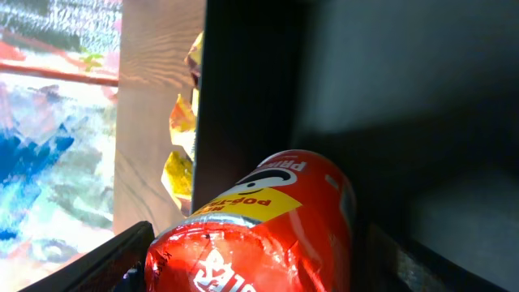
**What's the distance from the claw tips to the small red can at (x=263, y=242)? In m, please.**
0.027 m.

